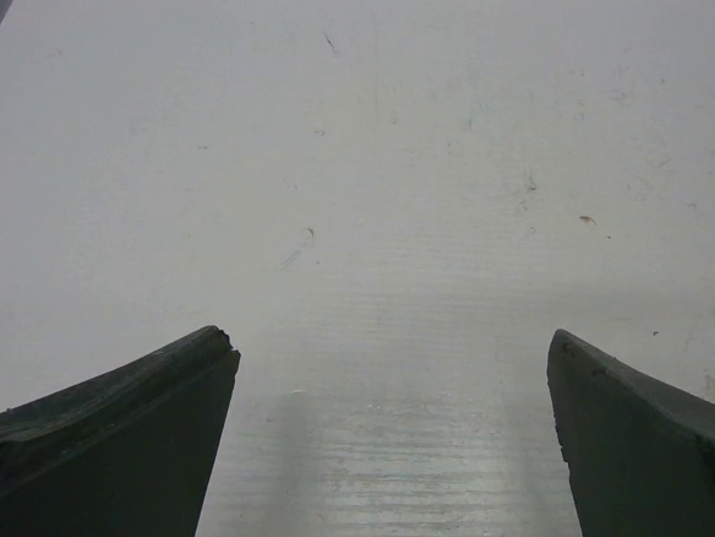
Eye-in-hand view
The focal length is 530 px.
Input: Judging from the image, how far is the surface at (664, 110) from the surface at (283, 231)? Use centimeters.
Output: Straight line: 18.3 centimeters.
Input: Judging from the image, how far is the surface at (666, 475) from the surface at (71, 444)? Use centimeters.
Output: Straight line: 9.0 centimeters.
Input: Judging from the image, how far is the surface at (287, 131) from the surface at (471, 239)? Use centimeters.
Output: Straight line: 10.3 centimeters.
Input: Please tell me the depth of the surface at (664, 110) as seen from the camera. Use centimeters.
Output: Looks like 23.5 centimeters.
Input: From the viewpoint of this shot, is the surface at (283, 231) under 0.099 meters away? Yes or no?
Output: No
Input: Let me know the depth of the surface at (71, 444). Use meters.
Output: Approximately 0.077 meters.
